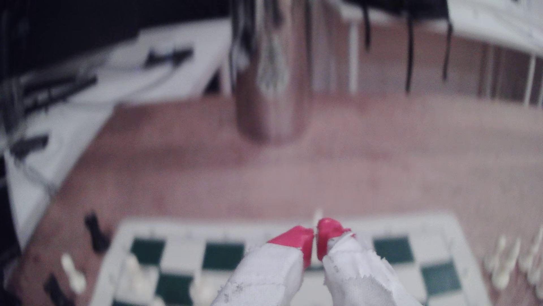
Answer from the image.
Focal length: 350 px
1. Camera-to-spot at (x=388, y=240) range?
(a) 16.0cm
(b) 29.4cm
(b) 29.4cm
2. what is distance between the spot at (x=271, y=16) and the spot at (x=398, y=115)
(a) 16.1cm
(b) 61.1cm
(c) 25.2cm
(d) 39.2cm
(c) 25.2cm
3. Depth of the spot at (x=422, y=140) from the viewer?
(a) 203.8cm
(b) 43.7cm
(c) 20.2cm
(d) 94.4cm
(b) 43.7cm
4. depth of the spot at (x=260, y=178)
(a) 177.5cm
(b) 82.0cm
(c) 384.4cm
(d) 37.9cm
(d) 37.9cm
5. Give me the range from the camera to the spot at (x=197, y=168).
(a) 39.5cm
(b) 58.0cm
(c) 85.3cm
(a) 39.5cm
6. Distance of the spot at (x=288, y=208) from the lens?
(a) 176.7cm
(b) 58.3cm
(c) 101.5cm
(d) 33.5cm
(d) 33.5cm
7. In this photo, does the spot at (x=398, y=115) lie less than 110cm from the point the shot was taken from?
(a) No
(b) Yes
(b) Yes
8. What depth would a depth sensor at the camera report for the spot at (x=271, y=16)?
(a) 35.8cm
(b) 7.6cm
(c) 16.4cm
(a) 35.8cm
